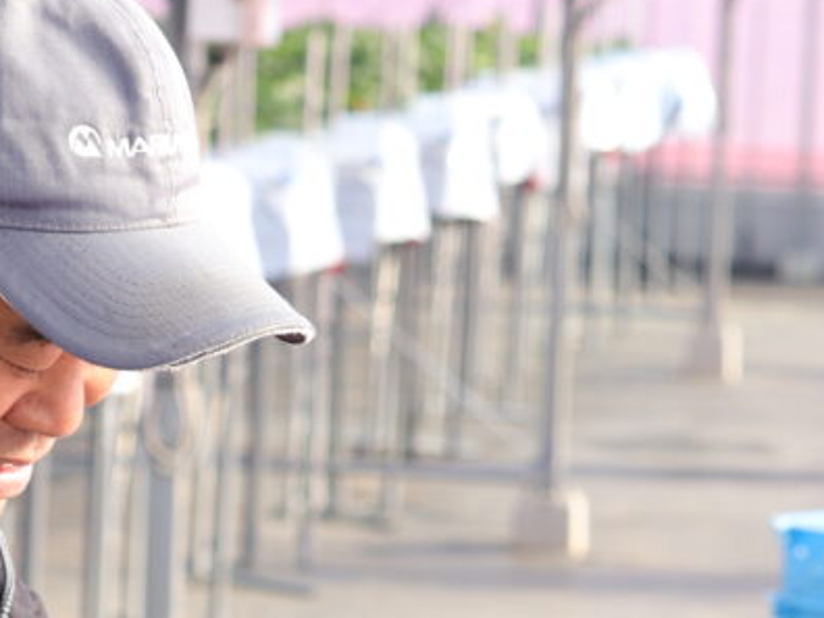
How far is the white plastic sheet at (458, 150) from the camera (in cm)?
778.9
